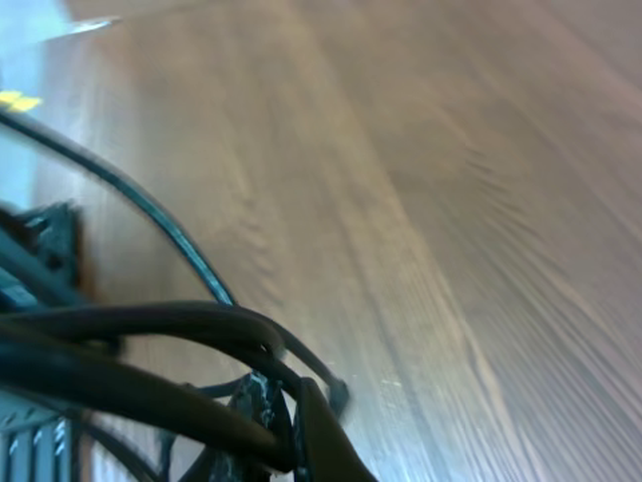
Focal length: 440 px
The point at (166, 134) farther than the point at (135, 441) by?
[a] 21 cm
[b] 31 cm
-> a
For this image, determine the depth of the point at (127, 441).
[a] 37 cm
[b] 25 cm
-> a
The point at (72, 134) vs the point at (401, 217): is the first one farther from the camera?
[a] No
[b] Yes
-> b
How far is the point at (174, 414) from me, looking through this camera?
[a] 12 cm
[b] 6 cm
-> b
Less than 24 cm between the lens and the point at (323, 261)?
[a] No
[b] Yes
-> a
